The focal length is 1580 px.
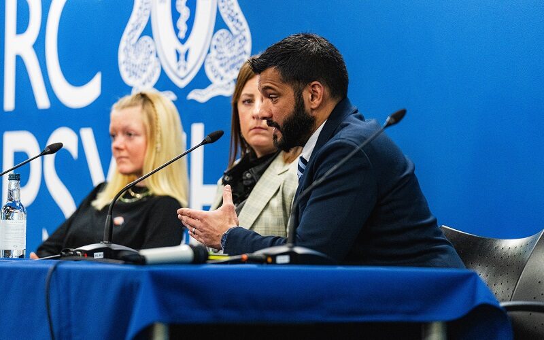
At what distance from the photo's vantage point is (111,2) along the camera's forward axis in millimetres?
9250

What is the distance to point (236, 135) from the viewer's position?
702 centimetres

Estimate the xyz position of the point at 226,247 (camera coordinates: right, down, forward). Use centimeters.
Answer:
(-12, 21, 427)

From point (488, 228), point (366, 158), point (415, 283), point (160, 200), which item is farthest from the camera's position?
point (160, 200)

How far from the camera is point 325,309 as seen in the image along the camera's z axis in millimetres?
3133

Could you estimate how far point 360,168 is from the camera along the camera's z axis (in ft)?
13.5

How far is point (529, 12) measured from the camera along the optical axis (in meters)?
5.79

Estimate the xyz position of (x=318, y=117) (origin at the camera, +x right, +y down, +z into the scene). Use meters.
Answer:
(0.14, -0.16, 4.82)

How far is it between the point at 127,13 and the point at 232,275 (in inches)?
242

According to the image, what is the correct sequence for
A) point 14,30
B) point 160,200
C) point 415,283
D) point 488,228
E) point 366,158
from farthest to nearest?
point 14,30
point 160,200
point 488,228
point 366,158
point 415,283

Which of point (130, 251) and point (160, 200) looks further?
point (160, 200)

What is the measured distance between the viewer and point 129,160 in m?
7.76

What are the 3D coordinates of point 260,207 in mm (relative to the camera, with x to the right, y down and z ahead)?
(-44, 144, 6152)

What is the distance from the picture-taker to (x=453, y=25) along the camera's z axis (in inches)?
244

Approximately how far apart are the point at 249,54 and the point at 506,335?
4507 millimetres

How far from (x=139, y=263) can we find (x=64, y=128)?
6341 millimetres

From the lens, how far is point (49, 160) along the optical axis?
9555mm

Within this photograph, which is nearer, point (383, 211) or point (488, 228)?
point (383, 211)

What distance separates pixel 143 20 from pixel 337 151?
4.78 meters

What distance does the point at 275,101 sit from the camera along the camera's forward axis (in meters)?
4.89

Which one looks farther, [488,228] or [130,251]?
[488,228]

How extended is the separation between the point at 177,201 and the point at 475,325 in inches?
164

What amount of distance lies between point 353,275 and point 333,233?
795 millimetres
